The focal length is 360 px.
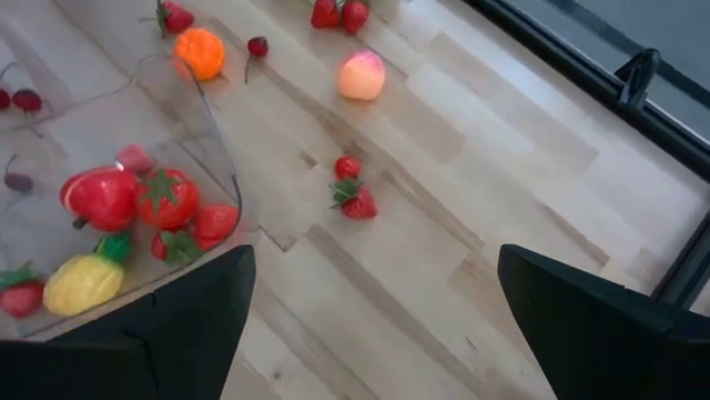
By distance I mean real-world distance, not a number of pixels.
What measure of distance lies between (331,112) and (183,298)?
34.1 cm

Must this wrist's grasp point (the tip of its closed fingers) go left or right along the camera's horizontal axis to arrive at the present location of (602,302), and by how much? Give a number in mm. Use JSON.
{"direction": "right", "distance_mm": 38}

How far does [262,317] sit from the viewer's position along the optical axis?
1.089ft

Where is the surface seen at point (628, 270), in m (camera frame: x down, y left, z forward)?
(0.070, -0.269, 0.350)

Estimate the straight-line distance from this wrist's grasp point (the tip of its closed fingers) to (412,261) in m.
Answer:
0.25

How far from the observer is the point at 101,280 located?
0.30 m

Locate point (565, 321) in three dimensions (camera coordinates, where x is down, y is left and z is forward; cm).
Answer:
(2.8, -4.8, 8.1)

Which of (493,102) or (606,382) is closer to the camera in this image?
(606,382)

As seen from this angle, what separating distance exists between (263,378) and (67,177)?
0.28 meters

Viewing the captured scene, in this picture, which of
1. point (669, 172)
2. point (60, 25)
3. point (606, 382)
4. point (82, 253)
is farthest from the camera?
point (60, 25)

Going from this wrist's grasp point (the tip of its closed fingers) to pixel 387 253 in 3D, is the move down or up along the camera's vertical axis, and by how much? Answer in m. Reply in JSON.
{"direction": "down", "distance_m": 0.034}

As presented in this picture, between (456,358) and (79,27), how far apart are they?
54.8 cm

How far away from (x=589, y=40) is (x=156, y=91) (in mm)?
1760

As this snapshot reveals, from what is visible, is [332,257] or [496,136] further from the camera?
[496,136]

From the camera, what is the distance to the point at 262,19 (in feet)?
1.40

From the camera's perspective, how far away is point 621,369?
6.7 centimetres

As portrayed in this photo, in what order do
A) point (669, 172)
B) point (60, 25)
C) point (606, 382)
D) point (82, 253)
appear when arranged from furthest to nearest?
1. point (60, 25)
2. point (669, 172)
3. point (82, 253)
4. point (606, 382)

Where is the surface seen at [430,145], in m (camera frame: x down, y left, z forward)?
(-0.057, -0.082, 0.384)

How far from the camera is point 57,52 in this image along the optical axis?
0.41m

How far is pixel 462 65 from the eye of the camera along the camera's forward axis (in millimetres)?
413

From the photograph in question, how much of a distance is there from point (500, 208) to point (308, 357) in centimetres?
23.4

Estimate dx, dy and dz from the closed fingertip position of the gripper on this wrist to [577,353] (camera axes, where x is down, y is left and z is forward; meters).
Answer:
(0.015, -0.038, -0.032)

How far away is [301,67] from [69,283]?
302 mm

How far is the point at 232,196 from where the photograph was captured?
36.5 cm

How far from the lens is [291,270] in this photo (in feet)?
1.13

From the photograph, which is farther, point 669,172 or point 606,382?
point 669,172

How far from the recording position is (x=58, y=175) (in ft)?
1.21
